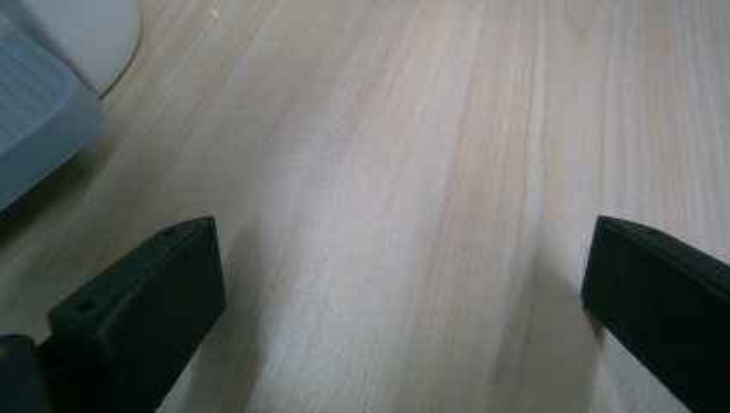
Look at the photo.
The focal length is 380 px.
- depth to the point at (296, 248): 10.4 cm.
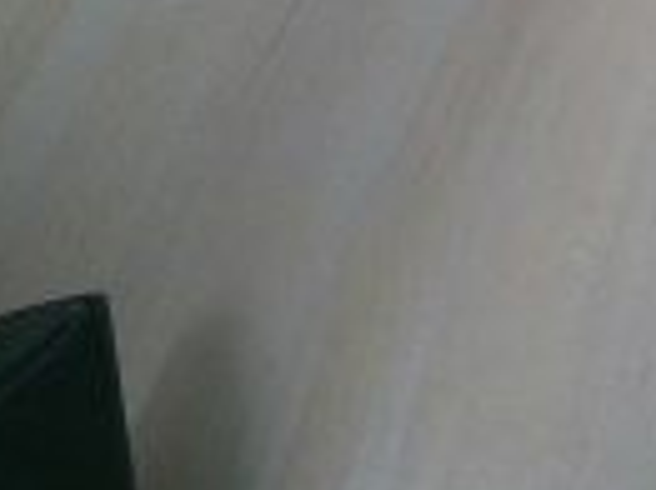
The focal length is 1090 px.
- depth to the point at (628, 117): 11.4 cm.
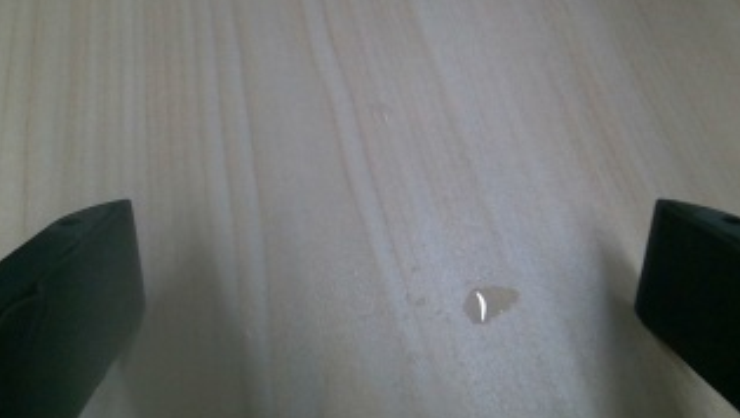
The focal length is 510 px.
- depth to the point at (226, 379): 9.0 cm.
